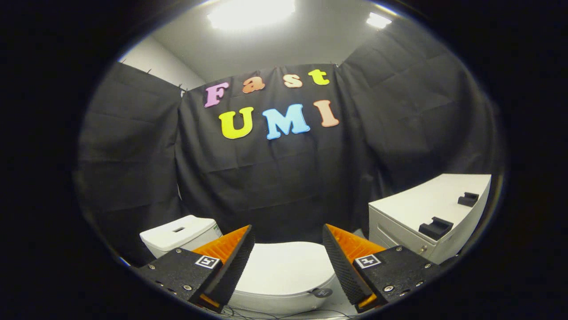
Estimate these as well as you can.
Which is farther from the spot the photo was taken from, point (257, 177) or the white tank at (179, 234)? point (257, 177)
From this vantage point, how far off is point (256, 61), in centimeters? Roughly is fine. 170 cm
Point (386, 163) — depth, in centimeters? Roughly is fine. 97 cm
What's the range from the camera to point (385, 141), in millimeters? 937 mm
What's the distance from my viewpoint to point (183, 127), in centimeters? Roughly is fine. 104 cm
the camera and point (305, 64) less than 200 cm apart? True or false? true
